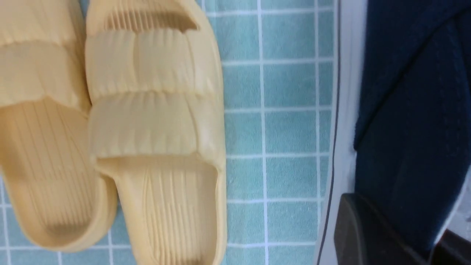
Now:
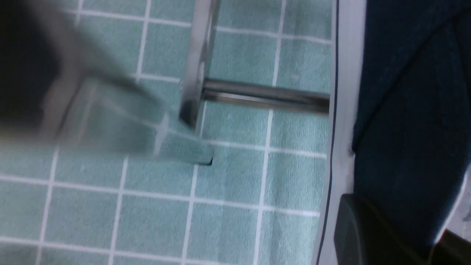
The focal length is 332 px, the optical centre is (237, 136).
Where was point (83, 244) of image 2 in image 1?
out of view
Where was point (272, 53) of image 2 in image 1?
out of view
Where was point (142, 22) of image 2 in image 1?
out of view
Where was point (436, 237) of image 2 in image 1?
on the gripper
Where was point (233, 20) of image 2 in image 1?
out of view
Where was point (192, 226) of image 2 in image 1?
out of view
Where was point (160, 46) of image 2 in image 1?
out of view
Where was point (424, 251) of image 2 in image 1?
on the gripper
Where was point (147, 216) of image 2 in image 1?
out of view
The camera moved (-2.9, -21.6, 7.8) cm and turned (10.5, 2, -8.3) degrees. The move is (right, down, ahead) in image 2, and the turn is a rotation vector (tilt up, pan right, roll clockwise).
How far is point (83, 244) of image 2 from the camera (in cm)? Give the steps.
In image 1: out of view, so can't triangulate
Depth by eye ≈ 22.5 cm
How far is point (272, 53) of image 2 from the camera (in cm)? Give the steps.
In image 1: out of view, so can't triangulate
Depth by eye ≈ 23.7 cm
